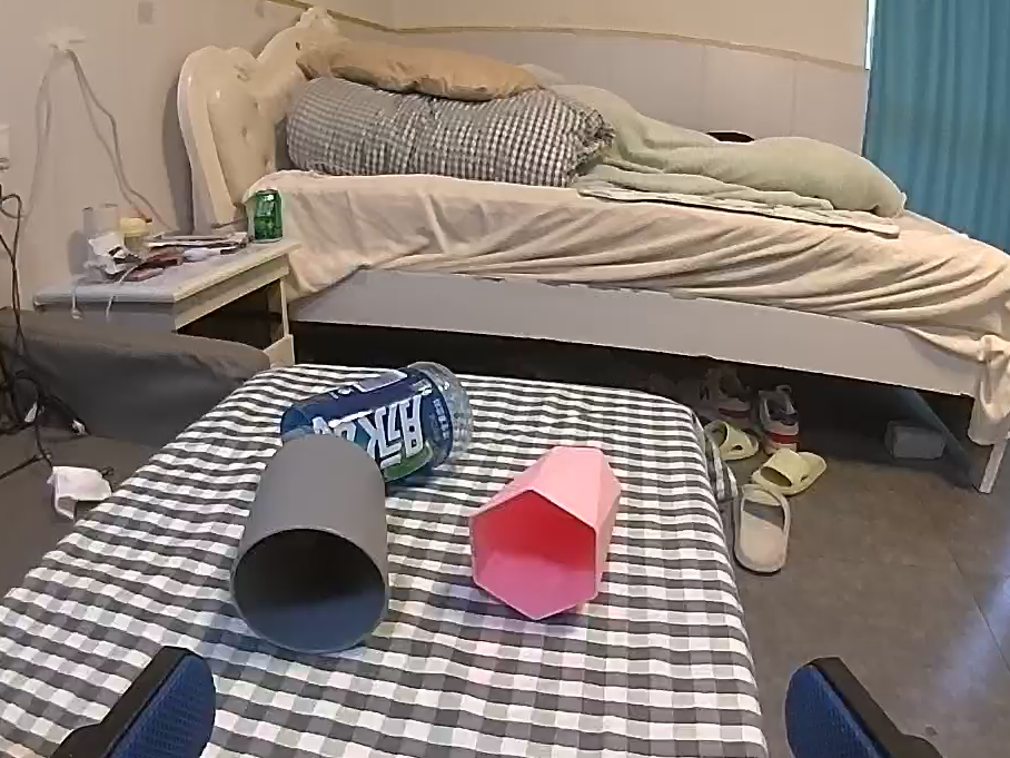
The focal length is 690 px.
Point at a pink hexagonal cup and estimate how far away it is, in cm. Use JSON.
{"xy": [538, 541], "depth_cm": 32.0}
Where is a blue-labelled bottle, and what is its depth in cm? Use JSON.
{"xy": [408, 420], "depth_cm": 41.5}
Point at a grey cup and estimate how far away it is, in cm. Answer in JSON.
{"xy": [310, 565], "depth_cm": 34.5}
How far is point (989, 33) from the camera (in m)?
2.113
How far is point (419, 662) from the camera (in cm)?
30.1
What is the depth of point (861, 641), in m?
1.032
